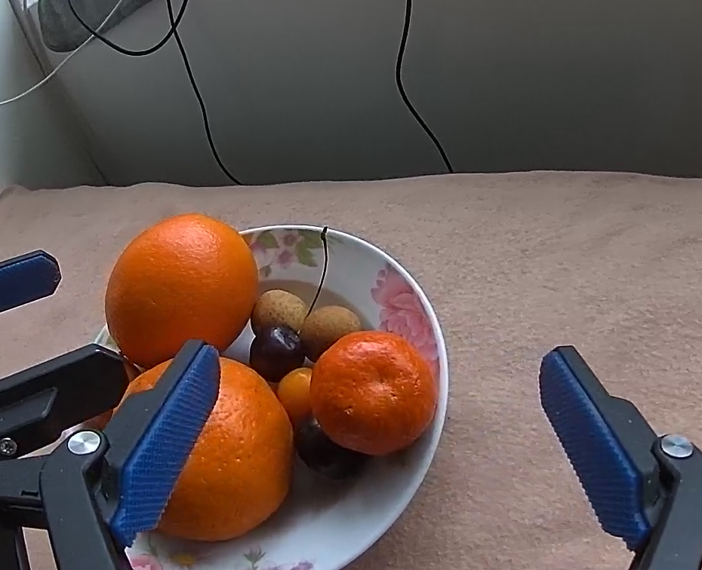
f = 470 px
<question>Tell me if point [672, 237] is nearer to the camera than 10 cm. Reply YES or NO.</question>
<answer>NO.</answer>
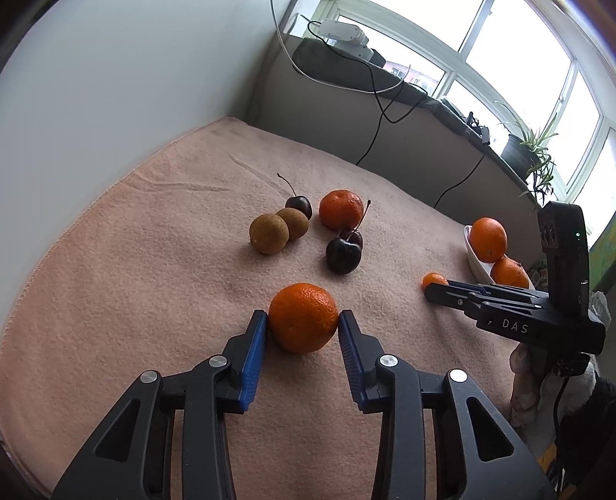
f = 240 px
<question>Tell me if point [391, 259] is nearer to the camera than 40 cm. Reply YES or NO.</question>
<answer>YES.</answer>
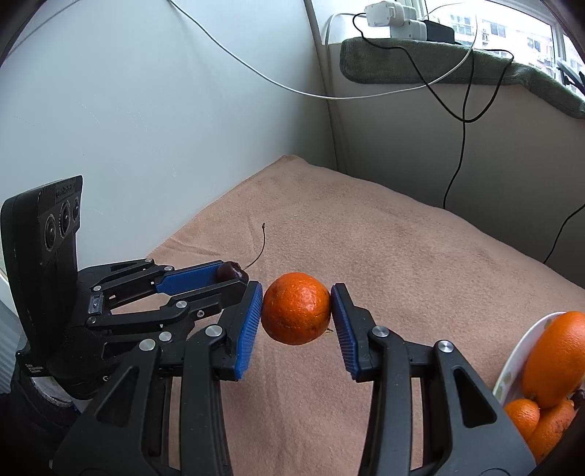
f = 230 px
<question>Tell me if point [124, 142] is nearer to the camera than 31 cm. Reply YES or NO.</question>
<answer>YES.</answer>
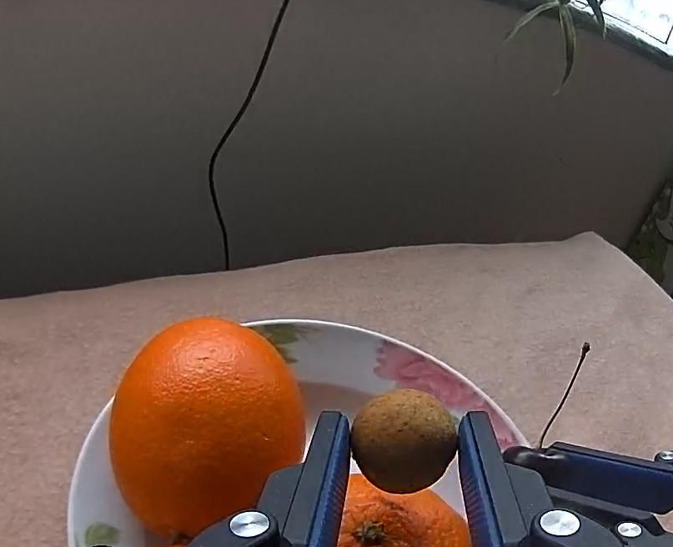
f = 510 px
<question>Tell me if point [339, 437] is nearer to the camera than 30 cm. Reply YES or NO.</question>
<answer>YES.</answer>
